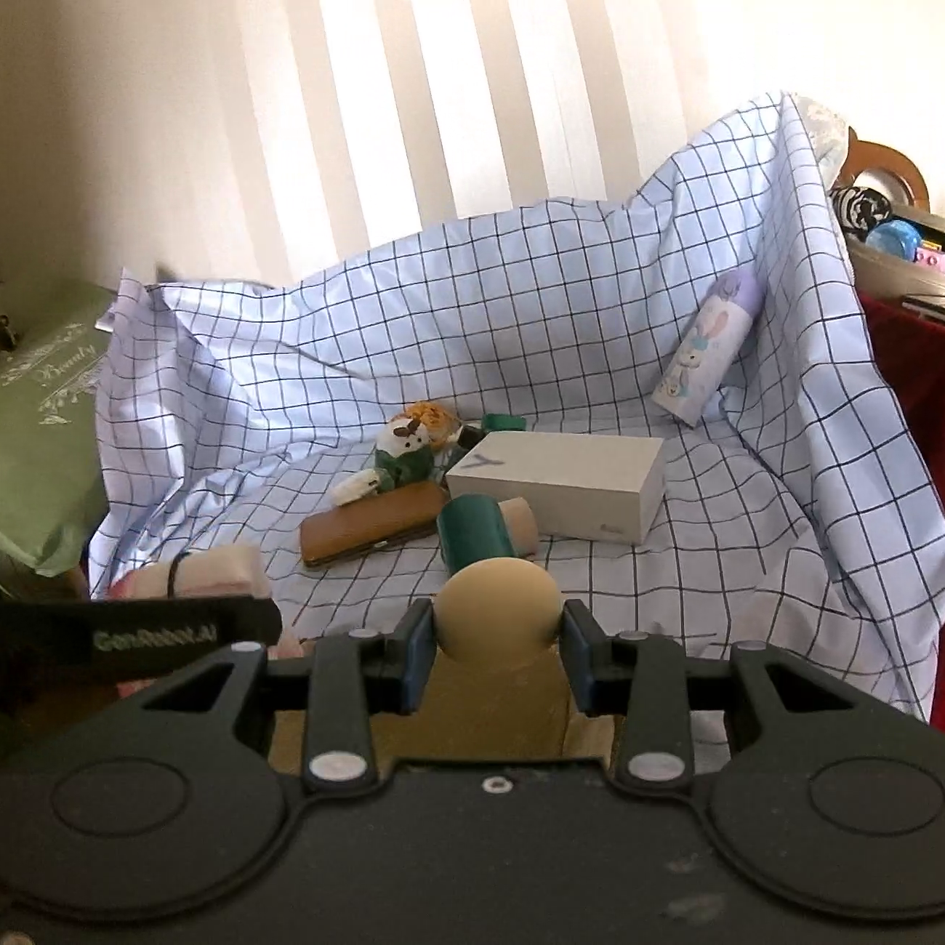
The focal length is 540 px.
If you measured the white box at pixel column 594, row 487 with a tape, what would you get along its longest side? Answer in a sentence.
My estimate is 19.2cm.

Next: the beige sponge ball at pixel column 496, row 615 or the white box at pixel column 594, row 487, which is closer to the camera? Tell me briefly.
The beige sponge ball, by the look of it.

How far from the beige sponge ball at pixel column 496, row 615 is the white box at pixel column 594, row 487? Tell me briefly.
Around 30.4cm.

